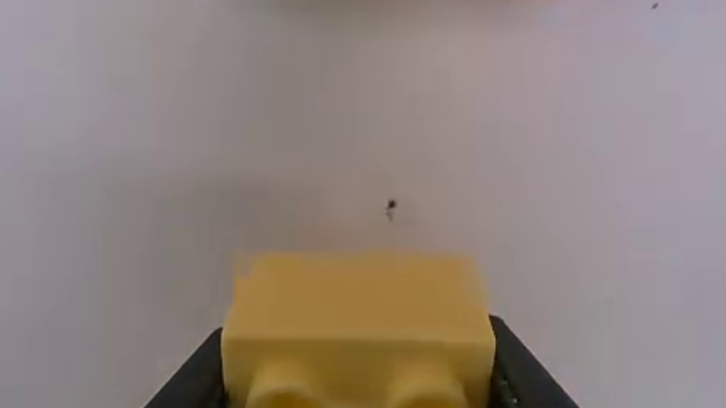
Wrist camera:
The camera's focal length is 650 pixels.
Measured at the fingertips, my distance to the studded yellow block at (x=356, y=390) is 1.9 centimetres.
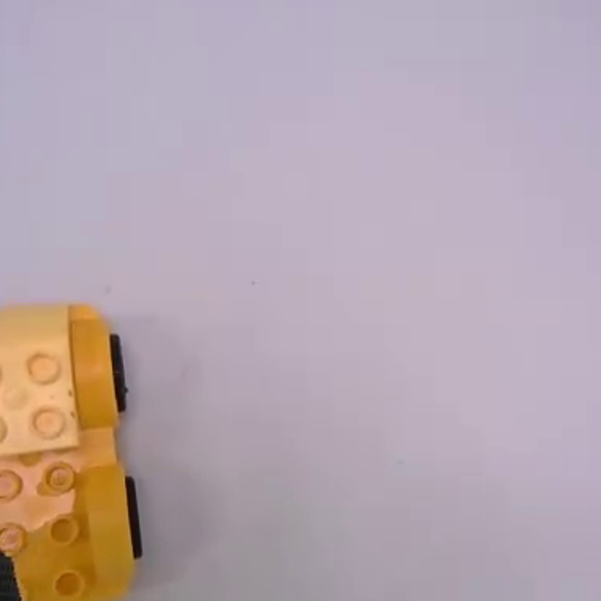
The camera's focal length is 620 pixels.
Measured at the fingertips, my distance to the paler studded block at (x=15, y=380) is 12.2 centimetres.
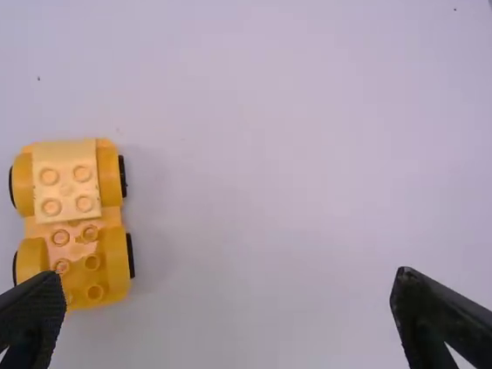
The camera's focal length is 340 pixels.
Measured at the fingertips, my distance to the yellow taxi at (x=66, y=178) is 12.2 centimetres.
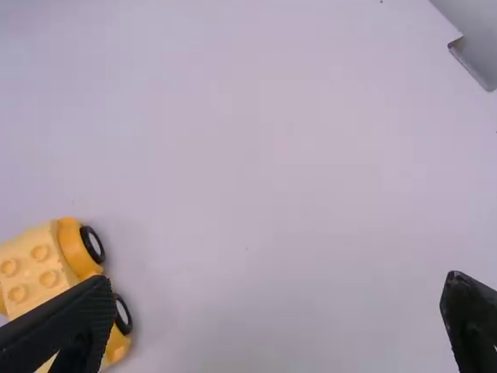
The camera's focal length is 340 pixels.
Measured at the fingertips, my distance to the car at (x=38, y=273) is 16.8 centimetres.
